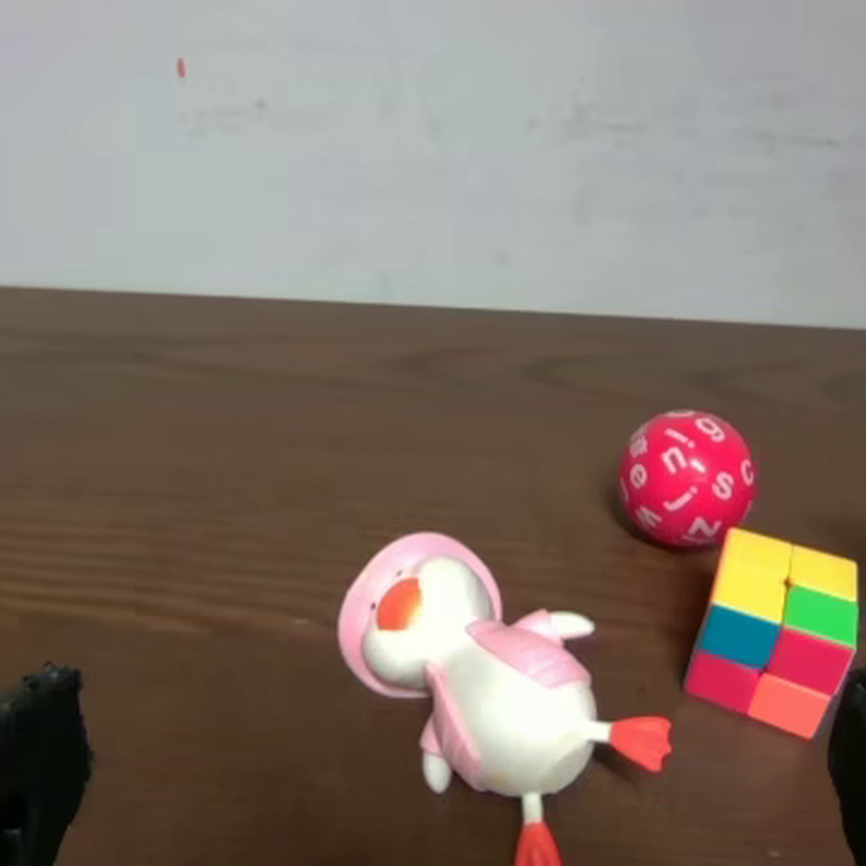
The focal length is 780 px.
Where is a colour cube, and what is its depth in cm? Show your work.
Position in the image: (770, 660)
Edge pixels: (754, 718), (802, 549)
Span in the image = √((802 - 754)² + (718 - 549)²) = 176 px
True span ≈ 6.6 cm
Distance from the camera = focal length × true span / span in the image = 780 × 6.6 / 176 = 29.2 cm
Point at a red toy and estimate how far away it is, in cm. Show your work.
Position in the image: (686, 472)
Edge pixels: (619, 478), (754, 478)
Span in the image = 754 - 619 = 135 px
True span ≈ 5.9 cm
Distance from the camera = focal length × true span / span in the image = 780 × 5.9 / 135 = 34.1 cm
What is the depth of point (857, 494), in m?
0.42
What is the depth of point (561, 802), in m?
0.26
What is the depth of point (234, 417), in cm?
46.4
